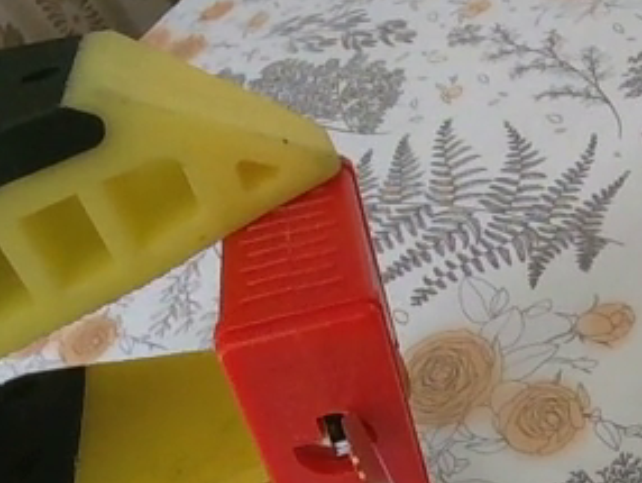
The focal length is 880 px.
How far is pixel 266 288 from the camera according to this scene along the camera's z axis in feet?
0.372

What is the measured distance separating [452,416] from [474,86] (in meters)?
0.178

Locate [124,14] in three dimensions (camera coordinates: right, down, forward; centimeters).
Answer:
(-13.5, -15.8, 68.1)

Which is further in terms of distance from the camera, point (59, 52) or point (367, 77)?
point (367, 77)

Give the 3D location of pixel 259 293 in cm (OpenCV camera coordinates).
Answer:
(-0.7, 0.7, 11.3)

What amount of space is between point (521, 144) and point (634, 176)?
2.17 inches

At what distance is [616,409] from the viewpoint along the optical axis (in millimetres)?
252

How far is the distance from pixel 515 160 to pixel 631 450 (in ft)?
0.481

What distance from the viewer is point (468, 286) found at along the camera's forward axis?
317 millimetres

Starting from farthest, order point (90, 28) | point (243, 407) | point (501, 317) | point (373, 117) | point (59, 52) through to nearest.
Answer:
point (90, 28)
point (373, 117)
point (501, 317)
point (59, 52)
point (243, 407)

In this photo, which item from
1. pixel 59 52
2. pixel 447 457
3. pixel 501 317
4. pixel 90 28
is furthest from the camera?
pixel 90 28

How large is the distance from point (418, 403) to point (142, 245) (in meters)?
0.187

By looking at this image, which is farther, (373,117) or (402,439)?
(373,117)

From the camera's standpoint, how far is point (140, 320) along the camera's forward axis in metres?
0.393

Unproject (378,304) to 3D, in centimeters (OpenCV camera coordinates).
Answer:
(0.7, 0.8, 10.6)

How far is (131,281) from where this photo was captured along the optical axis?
0.121 metres

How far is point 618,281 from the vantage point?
28.6cm

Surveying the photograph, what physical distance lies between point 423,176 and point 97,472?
0.247 m

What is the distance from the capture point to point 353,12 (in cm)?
49.9

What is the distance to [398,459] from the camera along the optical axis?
11.6 centimetres

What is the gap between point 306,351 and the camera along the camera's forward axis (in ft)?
0.351

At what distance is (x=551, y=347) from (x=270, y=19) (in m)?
0.320
